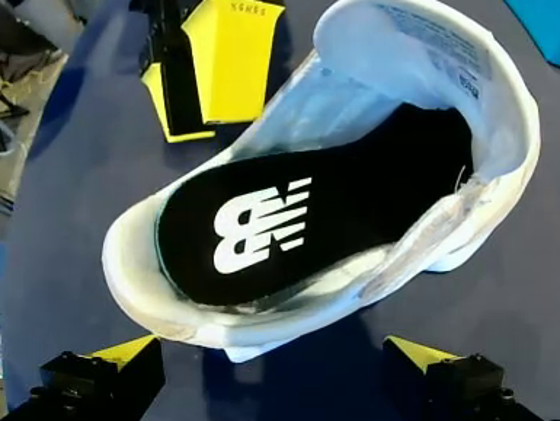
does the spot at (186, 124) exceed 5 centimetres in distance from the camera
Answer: yep
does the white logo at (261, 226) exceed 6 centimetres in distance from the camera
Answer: yep
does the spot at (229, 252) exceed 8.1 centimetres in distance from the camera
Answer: yep
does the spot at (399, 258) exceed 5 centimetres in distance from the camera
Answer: yep
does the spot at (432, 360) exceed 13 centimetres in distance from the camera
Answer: nope
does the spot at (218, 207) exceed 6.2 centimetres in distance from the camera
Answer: yep
